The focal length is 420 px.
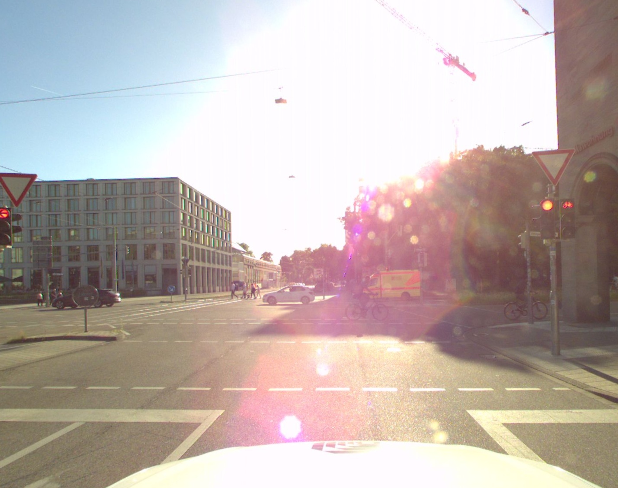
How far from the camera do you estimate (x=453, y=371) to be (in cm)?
720

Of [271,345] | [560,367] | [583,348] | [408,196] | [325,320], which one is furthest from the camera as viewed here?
[408,196]

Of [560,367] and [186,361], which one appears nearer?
[560,367]

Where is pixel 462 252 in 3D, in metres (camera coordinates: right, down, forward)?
(15.90, 0.84, 42.36)

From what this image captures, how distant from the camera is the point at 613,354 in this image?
7492 millimetres

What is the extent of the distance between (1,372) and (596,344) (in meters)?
11.7

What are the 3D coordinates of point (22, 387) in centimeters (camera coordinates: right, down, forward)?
(-437, 219, 663)

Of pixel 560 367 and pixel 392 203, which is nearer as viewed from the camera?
pixel 560 367

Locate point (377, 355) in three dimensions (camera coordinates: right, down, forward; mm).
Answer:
(1497, 2385, 8823)

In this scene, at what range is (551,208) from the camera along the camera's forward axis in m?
8.16

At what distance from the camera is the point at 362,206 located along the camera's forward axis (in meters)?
51.7

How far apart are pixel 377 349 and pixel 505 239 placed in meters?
37.6

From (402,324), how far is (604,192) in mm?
8001

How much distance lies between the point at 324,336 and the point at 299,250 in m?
68.0

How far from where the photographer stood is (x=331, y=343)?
1067 cm

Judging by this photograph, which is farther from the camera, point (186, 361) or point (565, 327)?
point (565, 327)

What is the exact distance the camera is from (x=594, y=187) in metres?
12.8

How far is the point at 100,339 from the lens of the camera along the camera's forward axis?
11855 mm

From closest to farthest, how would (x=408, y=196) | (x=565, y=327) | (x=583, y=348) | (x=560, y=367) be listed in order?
(x=560, y=367)
(x=583, y=348)
(x=565, y=327)
(x=408, y=196)

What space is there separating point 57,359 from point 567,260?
14686mm

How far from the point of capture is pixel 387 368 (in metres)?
7.46

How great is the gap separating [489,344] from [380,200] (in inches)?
1745

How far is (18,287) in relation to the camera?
81.2 meters
